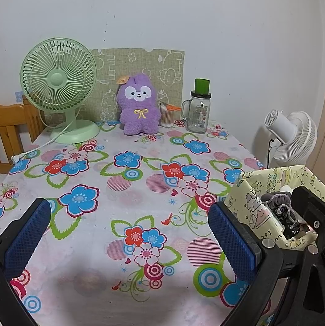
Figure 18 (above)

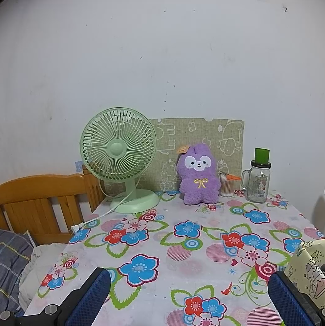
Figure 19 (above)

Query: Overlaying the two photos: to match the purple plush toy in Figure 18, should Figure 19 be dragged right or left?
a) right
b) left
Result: b) left
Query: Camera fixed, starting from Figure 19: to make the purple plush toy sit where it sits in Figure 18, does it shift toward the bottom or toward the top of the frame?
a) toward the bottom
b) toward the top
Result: b) toward the top
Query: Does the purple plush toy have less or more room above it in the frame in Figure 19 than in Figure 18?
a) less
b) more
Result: b) more
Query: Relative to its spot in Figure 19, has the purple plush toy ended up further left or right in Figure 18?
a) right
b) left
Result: b) left
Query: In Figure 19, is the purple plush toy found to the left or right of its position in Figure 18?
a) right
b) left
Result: a) right
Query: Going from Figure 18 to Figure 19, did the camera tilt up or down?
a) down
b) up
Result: b) up
